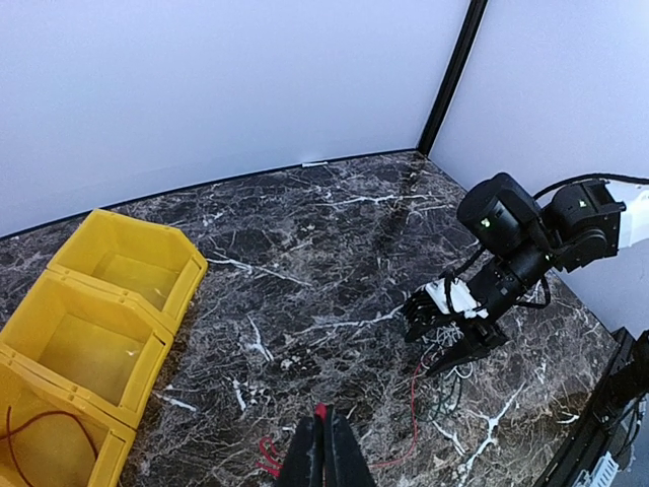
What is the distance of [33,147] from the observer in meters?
0.41

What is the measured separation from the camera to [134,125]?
493 millimetres

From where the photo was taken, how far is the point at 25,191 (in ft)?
1.44

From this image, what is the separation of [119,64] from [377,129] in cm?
60.8

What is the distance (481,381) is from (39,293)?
585 mm

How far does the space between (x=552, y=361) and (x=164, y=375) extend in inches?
23.09

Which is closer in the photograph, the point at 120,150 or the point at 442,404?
the point at 442,404

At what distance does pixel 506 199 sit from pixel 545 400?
1.144 feet

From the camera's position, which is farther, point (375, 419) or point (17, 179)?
point (17, 179)

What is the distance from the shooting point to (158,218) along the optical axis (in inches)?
21.20

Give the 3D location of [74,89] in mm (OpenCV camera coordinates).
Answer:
(-357, -229, 393)

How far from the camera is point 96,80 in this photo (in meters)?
0.41

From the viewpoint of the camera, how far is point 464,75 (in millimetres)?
787

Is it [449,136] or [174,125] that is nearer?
[174,125]

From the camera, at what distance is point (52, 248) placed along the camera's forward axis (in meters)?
0.45

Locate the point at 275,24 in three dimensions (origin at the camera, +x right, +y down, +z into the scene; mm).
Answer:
(-69, -370, 504)

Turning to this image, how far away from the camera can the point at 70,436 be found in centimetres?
27.4
